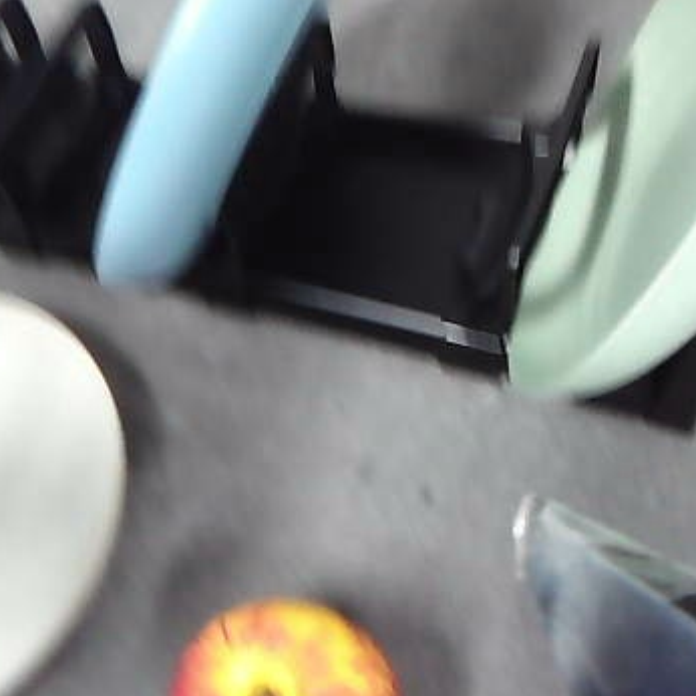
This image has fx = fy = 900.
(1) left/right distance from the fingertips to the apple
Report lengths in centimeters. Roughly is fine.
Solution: right 2 cm
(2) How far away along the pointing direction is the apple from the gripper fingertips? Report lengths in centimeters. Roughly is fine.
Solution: 9 cm
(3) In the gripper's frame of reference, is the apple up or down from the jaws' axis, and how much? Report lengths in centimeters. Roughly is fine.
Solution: down 11 cm
